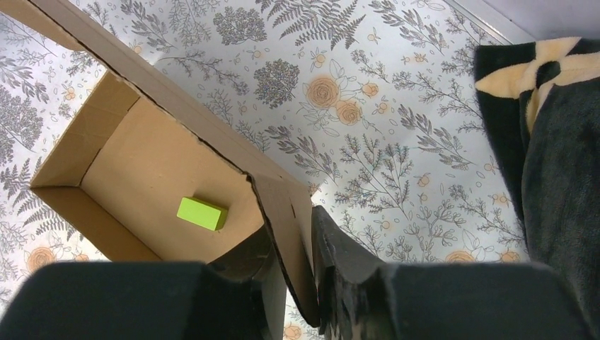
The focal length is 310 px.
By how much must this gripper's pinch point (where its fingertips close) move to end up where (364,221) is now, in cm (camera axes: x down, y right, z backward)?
(3.8, 7.3, -21.3)

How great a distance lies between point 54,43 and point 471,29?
0.548 metres

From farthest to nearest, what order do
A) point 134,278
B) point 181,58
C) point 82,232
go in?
point 181,58
point 82,232
point 134,278

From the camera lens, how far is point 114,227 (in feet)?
1.222

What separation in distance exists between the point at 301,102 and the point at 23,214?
39.9 centimetres

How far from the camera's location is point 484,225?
349 millimetres

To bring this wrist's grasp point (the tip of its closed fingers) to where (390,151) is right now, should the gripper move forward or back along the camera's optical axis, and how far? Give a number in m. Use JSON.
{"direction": "forward", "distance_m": 0.215}

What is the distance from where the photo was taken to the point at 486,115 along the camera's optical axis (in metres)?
0.353

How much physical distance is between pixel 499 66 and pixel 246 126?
1.000ft

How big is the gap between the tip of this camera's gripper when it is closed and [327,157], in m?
0.227

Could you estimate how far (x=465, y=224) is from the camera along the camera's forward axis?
35.1cm

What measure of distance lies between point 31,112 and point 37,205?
12.6 cm

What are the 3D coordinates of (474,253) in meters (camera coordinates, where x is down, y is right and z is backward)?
(0.092, 0.197, -0.348)

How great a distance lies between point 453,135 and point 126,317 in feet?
1.270

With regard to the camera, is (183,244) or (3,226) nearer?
(183,244)

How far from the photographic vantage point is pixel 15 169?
0.410 m

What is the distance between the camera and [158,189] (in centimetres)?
38.3

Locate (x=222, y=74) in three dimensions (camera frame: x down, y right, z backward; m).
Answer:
(-0.127, -0.103, -0.391)

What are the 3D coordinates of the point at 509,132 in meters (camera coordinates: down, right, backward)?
(-0.047, 0.234, -0.343)

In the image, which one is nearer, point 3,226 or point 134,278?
point 134,278

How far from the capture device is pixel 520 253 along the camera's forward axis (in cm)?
34.3

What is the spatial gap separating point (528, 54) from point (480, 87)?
60 mm

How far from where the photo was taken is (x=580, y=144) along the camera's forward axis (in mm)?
263

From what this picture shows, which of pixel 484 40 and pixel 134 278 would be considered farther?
pixel 484 40

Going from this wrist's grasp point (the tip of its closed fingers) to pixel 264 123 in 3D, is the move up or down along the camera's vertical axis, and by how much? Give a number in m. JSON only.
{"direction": "up", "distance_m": 0.080}

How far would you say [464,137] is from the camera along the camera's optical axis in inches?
14.07

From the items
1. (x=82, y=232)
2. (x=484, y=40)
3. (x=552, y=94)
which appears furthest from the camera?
(x=484, y=40)
